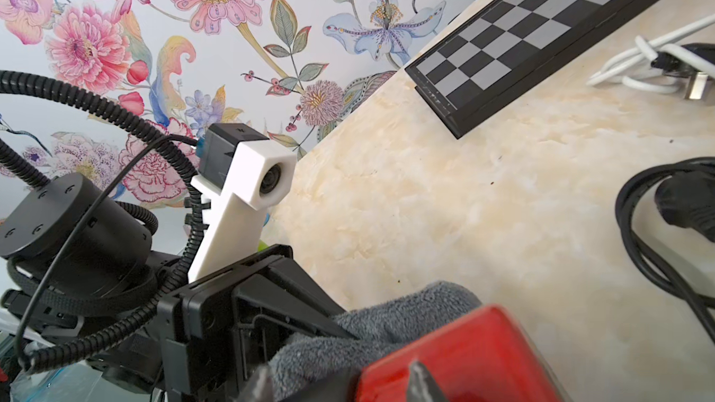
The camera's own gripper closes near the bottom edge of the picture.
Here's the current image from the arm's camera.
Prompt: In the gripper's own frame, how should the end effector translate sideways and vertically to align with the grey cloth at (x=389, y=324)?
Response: Right 0.023 m, then down 0.045 m.

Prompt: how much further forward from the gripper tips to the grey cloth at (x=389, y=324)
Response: 0.064 m.

